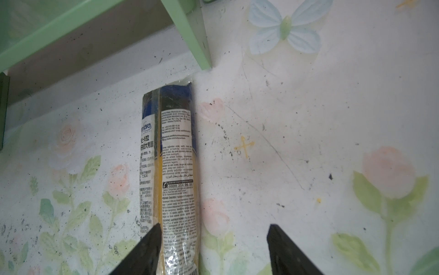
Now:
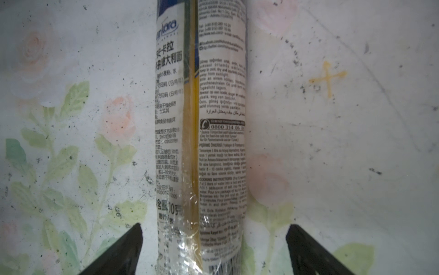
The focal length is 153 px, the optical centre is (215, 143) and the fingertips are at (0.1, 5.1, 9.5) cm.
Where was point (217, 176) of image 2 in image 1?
[173, 218]
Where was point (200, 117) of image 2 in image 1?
[162, 181]
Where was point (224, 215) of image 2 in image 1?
[179, 244]
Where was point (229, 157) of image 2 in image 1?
[181, 204]
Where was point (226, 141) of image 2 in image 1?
[178, 194]
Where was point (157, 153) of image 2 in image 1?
[140, 204]
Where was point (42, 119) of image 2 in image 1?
[67, 182]
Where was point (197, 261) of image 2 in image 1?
out of view
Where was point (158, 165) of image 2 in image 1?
[141, 212]
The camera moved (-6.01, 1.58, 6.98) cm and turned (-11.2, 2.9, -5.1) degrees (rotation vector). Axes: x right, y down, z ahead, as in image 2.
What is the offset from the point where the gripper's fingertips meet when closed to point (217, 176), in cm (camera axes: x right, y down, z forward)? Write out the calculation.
In image 1: (173, 218)
Lens distortion: small
Corrected for the turn = (173, 218) rotated by (11.2, -2.9, 5.1) degrees = (163, 181)
Parallax in x = 163 - 217 = -54 px
Pixels from centre = 163 - 215 = -52 px
Depth = (focal length · move right - pixels from centre · move ahead) / parallax = (153 · (-6.01) - (-52) · 6.98) / (-54) = (-919.53 - (-362.96)) / (-54) = -556.57 / (-54) = 10.3 cm
Right of the camera = (x - centre x) · depth / focal length = (217 - 215) · 10.3 / 153 = 0.1 cm
Down from the camera = (y - centre y) · depth / focal length = (176 - 143) · 10.3 / 153 = 2.2 cm
From the fingertips = (right, down, depth) - fingertips = (0.1, 2.2, 10.3) - (0.1, 5.1, 9.5) = (0.0, -2.9, 0.8) cm
Between the fingers? no
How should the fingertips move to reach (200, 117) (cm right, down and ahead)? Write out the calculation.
In image 1: (162, 181)
Lens distortion: small
Corrected for the turn = (162, 181) rotated by (11.2, -2.9, 5.1) degrees = (153, 146)
Parallax in x = 153 - 200 = -47 px
Pixels from centre = 153 - 215 = -62 px
Depth = (focal length · move right - pixels from centre · move ahead) / parallax = (153 · (-6.01) - (-62) · 6.98) / (-47) = (-919.53 - (-432.76)) / (-47) = -486.77 / (-47) = 10.4 cm
Right of the camera ≈ -1.0 cm
Down from the camera ≈ -1.6 cm
From the fingertips = (right, down, depth) - fingertips = (-1.0, -1.6, 10.4) - (0.1, 5.1, 9.5) = (-1.1, -6.7, 0.9) cm
Between the fingers? no
